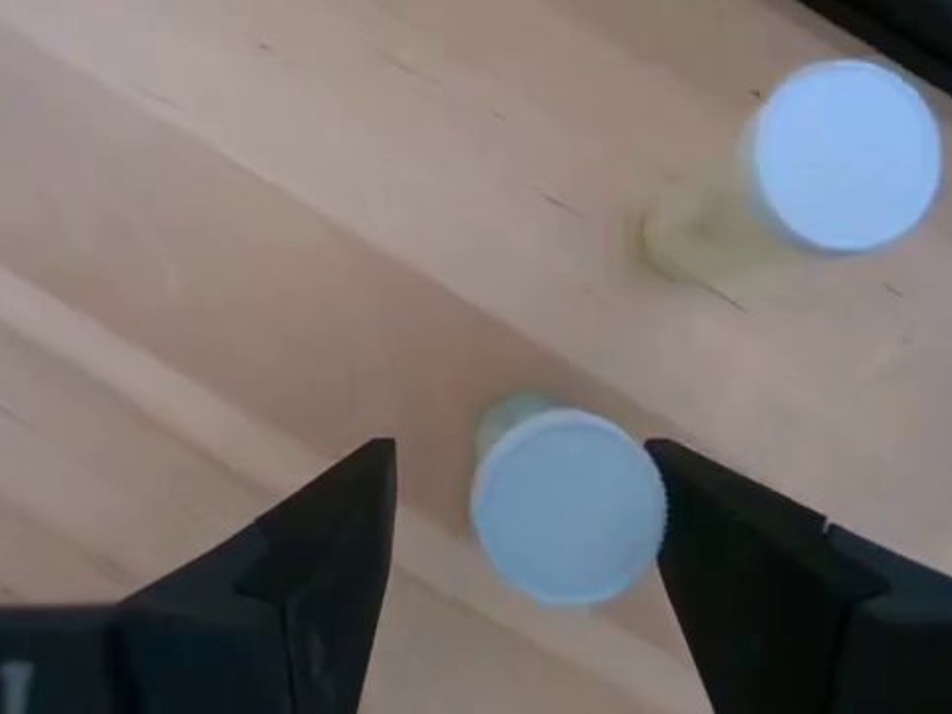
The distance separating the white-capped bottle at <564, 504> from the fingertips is 0.025 m.
